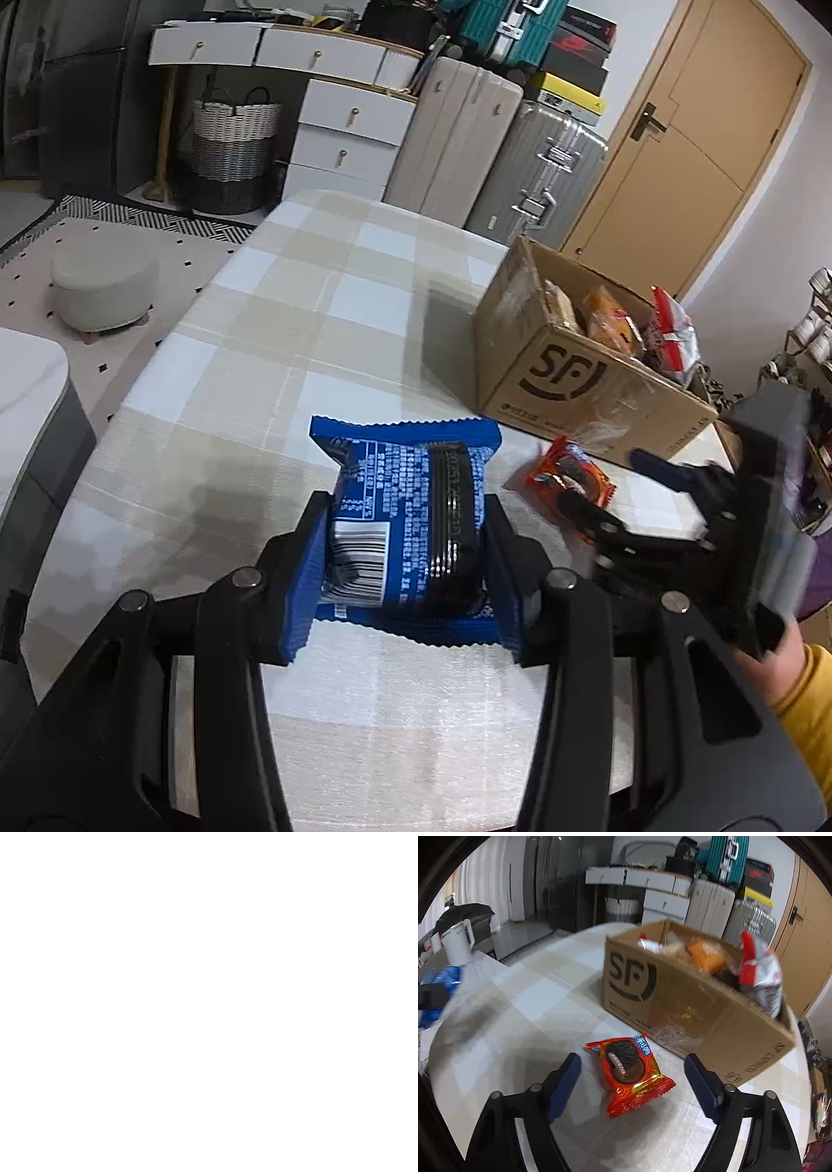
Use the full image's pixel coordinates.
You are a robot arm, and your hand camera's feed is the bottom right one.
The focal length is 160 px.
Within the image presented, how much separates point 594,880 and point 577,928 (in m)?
0.694

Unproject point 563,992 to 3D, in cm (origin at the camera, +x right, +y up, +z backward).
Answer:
(-11.2, 2.3, -27.5)

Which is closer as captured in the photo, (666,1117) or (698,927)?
(666,1117)

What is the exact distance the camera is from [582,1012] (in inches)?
9.31

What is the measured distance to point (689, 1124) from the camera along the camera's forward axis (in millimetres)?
124

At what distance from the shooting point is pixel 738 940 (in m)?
1.085

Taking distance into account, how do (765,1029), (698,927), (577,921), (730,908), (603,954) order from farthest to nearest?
1. (577,921)
2. (698,927)
3. (730,908)
4. (603,954)
5. (765,1029)

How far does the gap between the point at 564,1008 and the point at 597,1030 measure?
0.231 ft

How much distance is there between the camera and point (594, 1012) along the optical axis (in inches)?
9.40

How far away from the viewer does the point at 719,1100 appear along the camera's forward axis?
0.189 feet

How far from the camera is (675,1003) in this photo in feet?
0.492

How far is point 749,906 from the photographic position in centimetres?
83.8

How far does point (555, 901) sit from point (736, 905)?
2.095 meters

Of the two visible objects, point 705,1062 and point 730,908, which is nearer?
point 705,1062

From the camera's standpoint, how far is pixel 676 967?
5.08 inches

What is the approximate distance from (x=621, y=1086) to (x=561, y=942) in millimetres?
432

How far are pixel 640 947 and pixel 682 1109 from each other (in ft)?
0.568

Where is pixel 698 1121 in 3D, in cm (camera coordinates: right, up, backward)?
(8.0, -12.8, -12.5)

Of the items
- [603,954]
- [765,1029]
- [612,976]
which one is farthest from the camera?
[603,954]

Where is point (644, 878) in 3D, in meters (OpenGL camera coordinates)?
(0.152, 1.132, -1.088)

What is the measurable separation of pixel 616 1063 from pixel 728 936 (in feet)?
4.965

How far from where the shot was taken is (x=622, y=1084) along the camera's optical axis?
0.132 m

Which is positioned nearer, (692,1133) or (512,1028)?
(692,1133)
